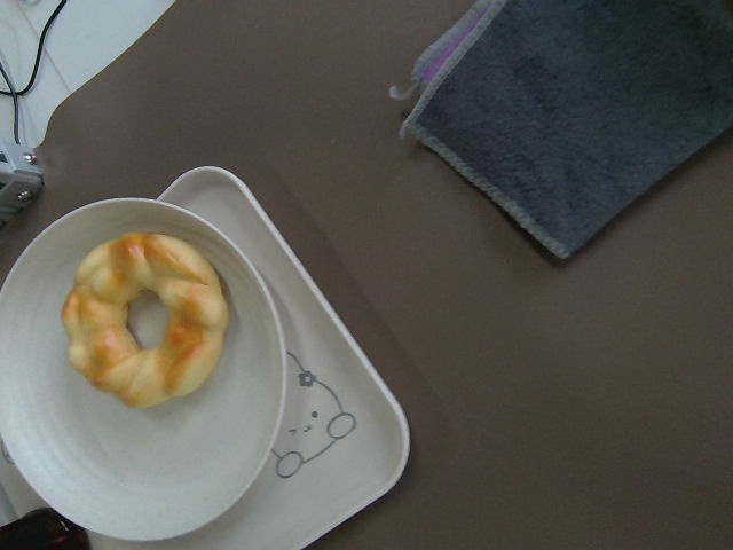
the camera and the surface at (x=99, y=76) more than 70 centimeters apart? -> No
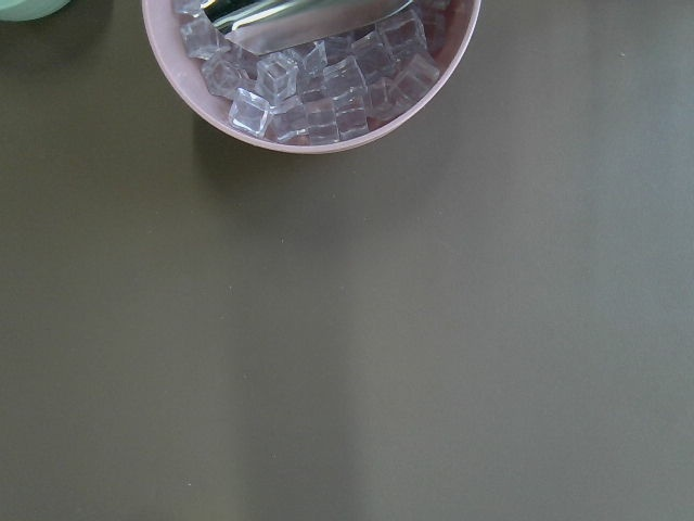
the camera and the surface at (x=634, y=366) more than 20 centimeters apart? -> Yes
